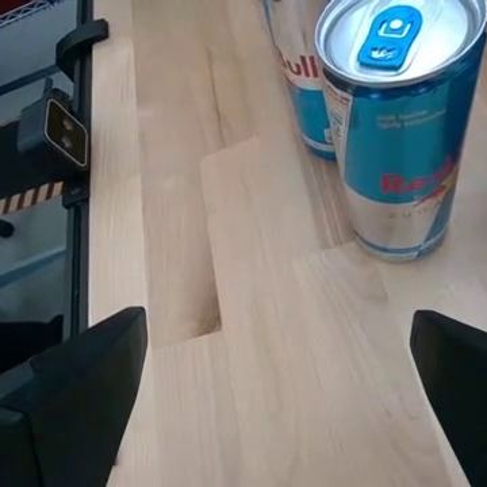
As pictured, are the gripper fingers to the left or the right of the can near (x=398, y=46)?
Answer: Left.
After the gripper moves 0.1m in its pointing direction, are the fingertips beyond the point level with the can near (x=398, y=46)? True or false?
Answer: True.
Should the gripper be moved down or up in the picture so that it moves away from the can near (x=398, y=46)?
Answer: Down.
